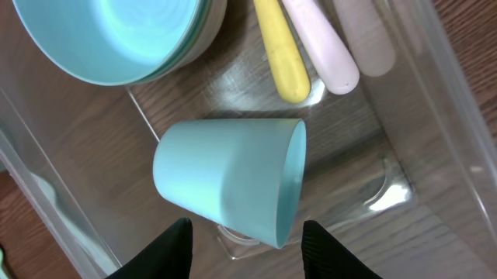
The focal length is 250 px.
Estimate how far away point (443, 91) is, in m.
0.152
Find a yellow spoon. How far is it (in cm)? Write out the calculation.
Pixel: (287, 65)
Edge pixels: (267, 54), (296, 45)
Size in the image = √((296 − 267)² + (54 − 45)²) = 30 px
True size ≈ 1.9 cm
Distance from the camera = focal length × true size ÷ size in the image = 250 × 1.9 ÷ 30 = 15.8 cm
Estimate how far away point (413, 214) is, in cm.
17.6
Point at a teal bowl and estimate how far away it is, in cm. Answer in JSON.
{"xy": [111, 39], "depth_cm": 18.0}
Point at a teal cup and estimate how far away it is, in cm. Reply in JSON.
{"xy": [230, 161], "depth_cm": 13.2}
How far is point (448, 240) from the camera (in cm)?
17.4
